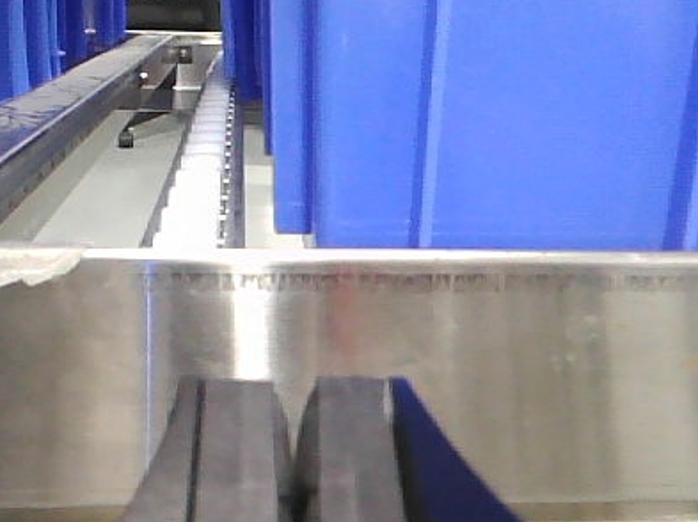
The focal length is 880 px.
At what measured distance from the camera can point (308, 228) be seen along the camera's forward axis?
259 millimetres

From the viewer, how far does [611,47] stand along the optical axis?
0.774 feet

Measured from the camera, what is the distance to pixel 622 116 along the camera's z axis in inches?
9.52

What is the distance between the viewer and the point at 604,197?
0.808ft

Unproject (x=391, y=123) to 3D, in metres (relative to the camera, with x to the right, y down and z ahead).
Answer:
(0.011, -0.037, 0.236)

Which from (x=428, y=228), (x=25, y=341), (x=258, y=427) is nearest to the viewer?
(x=258, y=427)

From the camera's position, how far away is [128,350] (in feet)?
0.699

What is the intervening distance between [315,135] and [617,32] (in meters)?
0.084

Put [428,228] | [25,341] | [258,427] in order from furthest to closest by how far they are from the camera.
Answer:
[428,228] > [25,341] > [258,427]

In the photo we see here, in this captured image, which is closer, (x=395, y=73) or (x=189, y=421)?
(x=189, y=421)

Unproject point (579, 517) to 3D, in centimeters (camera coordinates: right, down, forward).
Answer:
(5.9, 6.6, 23.8)

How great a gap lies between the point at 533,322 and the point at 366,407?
13.0cm

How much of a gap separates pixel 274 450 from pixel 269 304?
0.408 feet

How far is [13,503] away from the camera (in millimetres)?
218

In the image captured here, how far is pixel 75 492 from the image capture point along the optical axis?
0.219 metres

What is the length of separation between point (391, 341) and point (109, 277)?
7.2 cm

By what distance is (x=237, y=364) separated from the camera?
0.218 metres

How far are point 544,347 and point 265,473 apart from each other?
14.8cm

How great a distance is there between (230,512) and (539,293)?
154 mm

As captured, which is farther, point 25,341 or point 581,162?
point 581,162

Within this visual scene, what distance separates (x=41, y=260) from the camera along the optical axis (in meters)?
0.204

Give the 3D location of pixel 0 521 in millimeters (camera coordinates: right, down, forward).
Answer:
(-87, 65, 220)
